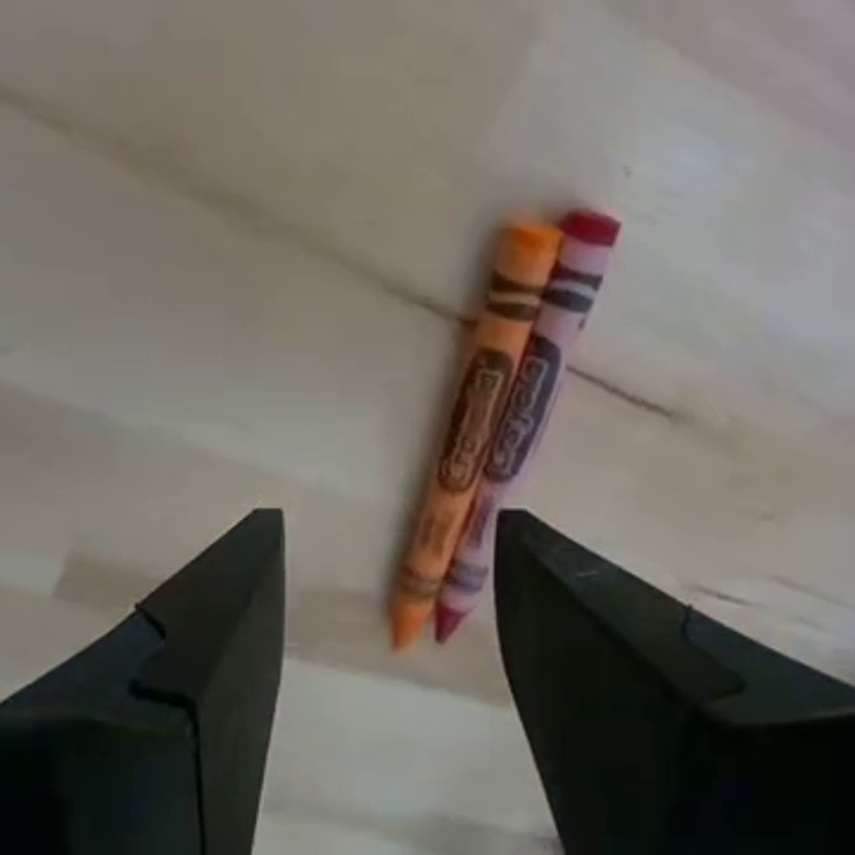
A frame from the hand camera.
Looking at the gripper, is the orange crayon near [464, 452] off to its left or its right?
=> right
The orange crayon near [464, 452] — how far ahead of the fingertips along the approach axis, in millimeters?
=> roughly 31 mm
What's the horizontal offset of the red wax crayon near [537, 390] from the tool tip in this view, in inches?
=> right 0.9 in
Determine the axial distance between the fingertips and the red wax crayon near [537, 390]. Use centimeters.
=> roughly 2.9 cm
